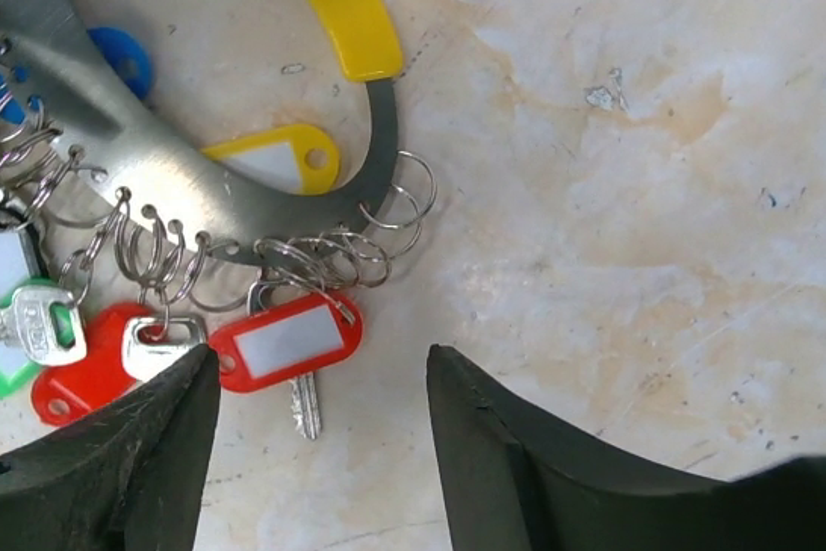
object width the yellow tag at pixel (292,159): 1.6 centimetres
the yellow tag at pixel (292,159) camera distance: 16.7 centimetres
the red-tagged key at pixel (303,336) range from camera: 17.7 centimetres
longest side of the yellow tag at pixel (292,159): 3.6 centimetres
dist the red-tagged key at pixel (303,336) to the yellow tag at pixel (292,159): 5.2 centimetres
